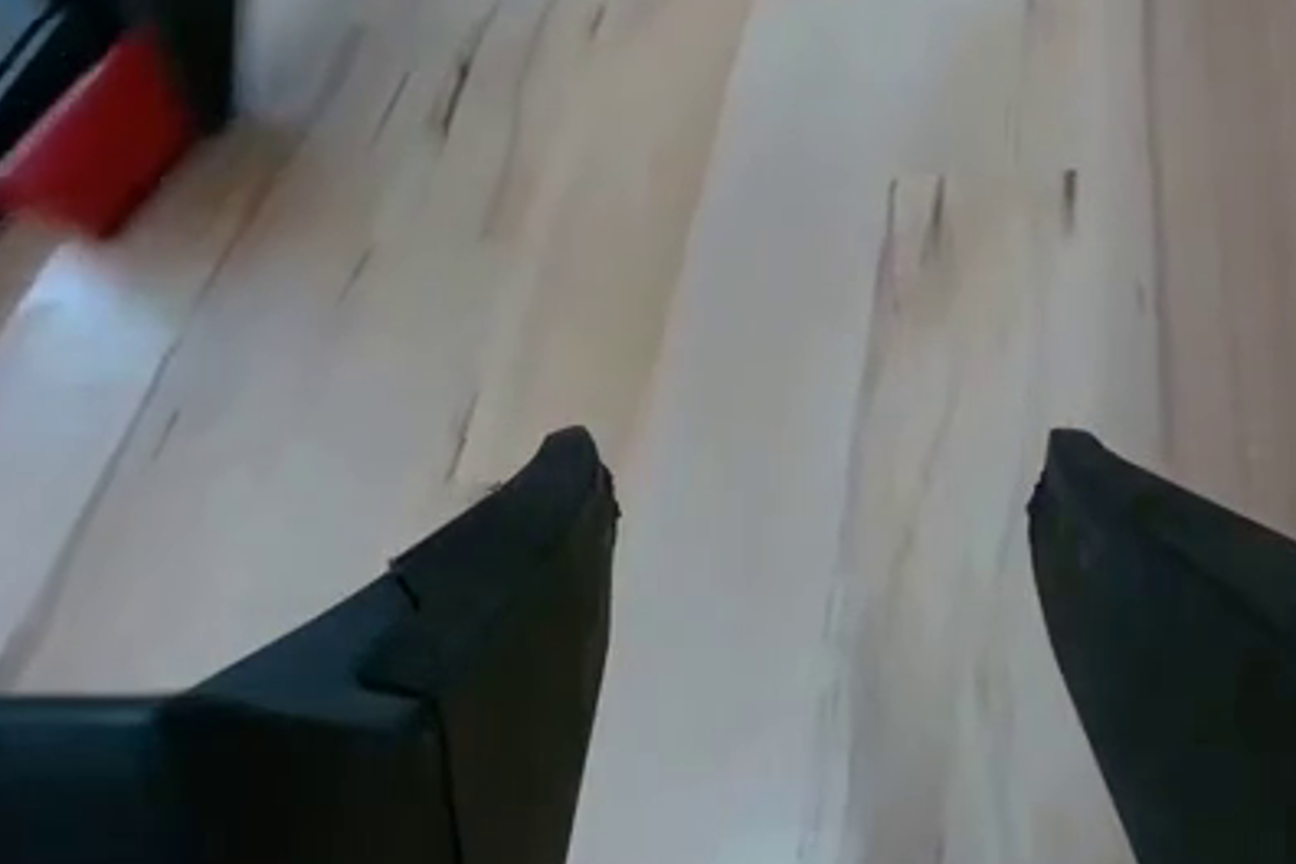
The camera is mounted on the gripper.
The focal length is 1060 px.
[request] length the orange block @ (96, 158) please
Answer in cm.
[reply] 5 centimetres
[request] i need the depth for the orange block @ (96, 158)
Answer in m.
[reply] 0.29 metres
